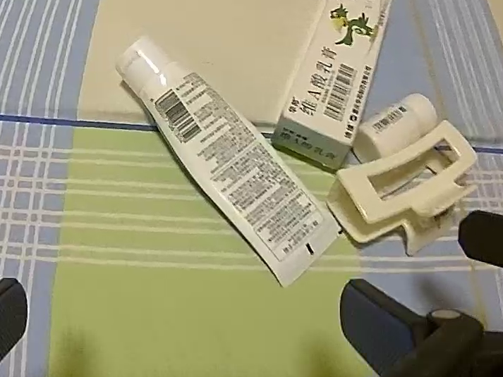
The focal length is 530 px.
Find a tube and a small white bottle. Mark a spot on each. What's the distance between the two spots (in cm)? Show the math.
Tube: pixel (226, 157), depth ≈ 25.6 cm
Small white bottle: pixel (383, 134), depth ≈ 26.0 cm
Offset across the image ≈ 8.3 cm
Depth offset = 26.0 − 25.6 = 0.4 cm
Total distance = √(offset across the image² + depth offset²) = √(8.3² + 0.4²) = 8.3 cm
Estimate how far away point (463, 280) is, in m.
0.249
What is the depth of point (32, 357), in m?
0.212
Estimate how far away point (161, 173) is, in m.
0.263
